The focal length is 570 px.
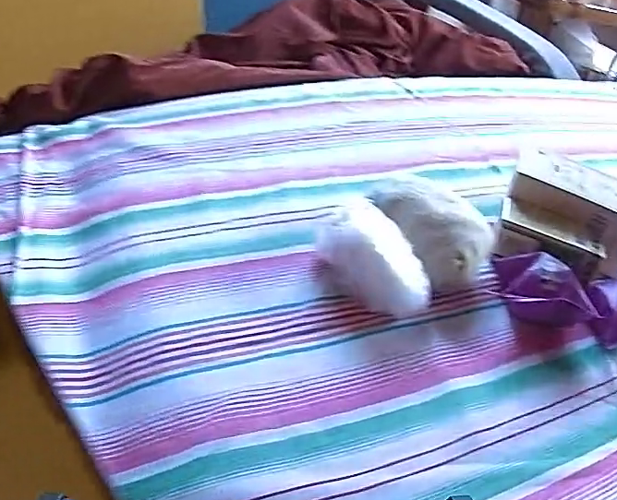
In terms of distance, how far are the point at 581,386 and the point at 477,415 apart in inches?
2.79

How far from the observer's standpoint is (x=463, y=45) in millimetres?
740

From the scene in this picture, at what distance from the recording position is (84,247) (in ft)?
1.075

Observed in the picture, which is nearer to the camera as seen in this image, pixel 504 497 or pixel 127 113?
pixel 504 497

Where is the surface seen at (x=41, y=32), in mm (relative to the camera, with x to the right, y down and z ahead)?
(-425, -378, 819)

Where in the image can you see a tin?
[37,402]

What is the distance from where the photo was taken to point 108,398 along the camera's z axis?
24.8 centimetres

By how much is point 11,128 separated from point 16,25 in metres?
0.483

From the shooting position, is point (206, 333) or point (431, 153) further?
point (431, 153)

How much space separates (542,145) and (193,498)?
0.429m

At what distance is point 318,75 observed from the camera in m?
0.537

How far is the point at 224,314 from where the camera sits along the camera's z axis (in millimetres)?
289

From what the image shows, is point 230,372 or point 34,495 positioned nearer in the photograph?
point 34,495

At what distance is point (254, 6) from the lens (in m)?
0.946

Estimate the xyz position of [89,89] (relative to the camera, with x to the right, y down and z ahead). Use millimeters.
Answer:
(-188, -147, 461)

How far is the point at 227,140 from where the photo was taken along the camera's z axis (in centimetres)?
42.7

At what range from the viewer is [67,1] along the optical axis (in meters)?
0.813

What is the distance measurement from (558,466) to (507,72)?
24.45 inches
